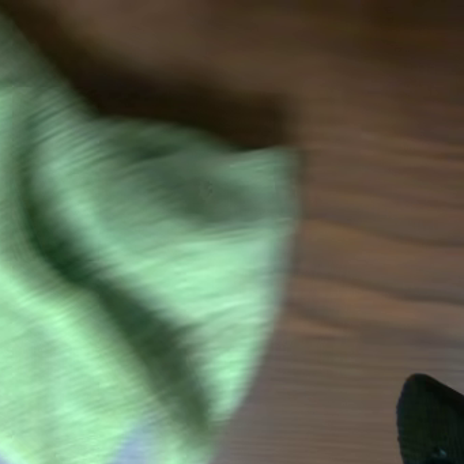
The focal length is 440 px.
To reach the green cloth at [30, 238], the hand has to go left.
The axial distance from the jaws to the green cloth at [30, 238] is 3.8 in.
